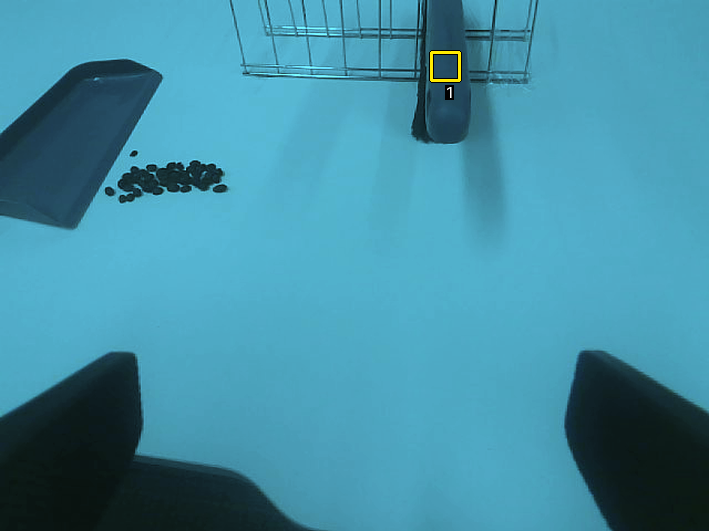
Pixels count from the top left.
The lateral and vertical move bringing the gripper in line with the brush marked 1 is 6.3 cm to the right and 5.3 cm up.
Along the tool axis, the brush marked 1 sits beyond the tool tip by 26.7 cm.
